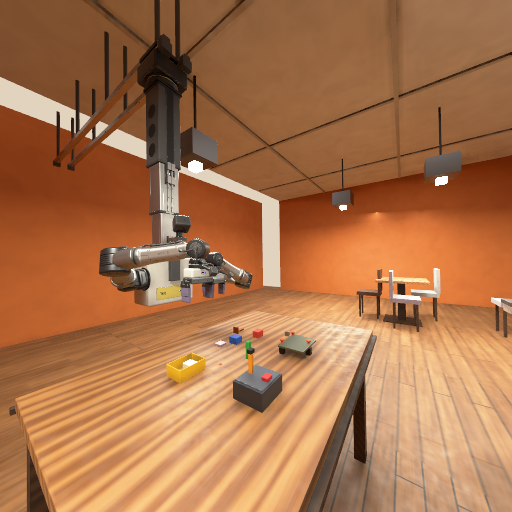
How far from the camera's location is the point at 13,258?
2.931 meters

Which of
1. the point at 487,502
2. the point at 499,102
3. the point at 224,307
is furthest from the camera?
the point at 224,307

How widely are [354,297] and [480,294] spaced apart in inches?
102.86

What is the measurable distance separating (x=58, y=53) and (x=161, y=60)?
1.955m

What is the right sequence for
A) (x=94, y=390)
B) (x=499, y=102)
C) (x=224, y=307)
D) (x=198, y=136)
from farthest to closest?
(x=224, y=307) → (x=499, y=102) → (x=198, y=136) → (x=94, y=390)

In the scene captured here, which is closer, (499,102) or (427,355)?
(427,355)

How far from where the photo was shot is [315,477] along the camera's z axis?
0.421 meters

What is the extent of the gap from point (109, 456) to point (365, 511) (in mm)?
1213

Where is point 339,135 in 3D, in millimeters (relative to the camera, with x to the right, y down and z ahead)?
(1461, -2108, 3614)

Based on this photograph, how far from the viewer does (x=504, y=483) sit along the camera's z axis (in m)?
1.060

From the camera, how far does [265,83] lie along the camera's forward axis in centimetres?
251.5

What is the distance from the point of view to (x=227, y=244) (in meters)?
6.519

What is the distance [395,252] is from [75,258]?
7178mm

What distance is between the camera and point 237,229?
692.7cm

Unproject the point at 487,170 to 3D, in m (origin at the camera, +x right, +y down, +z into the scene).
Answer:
(5.198, -1.920, 4.637)

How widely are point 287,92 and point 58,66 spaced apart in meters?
2.594

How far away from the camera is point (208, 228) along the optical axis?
5.891m

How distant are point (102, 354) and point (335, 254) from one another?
6083mm

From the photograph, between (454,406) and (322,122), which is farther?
(322,122)

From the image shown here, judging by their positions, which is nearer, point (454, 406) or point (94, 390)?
point (94, 390)

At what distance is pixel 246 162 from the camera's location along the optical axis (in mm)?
4581

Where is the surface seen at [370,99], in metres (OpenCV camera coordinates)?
(1.550, -2.118, 2.796)

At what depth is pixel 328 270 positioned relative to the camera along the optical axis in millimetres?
6668
